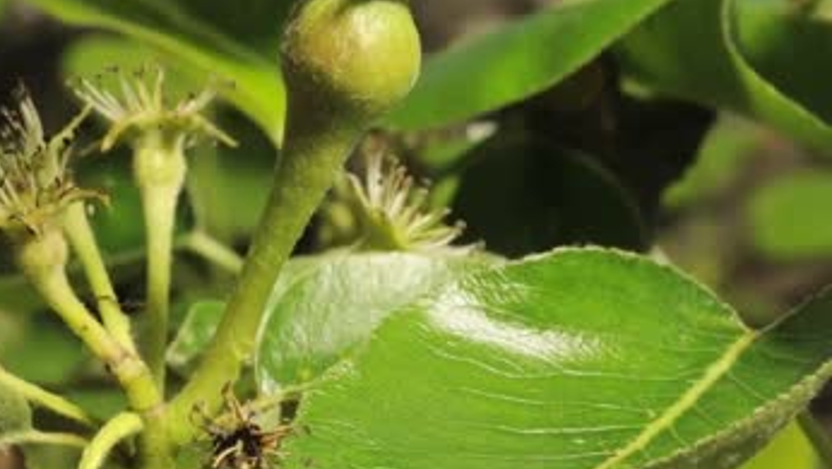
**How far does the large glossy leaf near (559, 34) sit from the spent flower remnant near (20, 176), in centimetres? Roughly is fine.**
8 centimetres

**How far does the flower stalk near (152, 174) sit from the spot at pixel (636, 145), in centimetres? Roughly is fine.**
10 centimetres

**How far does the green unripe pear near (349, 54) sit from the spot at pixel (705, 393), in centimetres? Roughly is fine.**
4 centimetres

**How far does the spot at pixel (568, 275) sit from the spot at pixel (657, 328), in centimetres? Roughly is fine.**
1 centimetre

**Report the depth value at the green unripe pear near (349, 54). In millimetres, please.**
280 millimetres

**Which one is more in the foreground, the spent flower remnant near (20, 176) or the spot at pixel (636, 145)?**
the spent flower remnant near (20, 176)

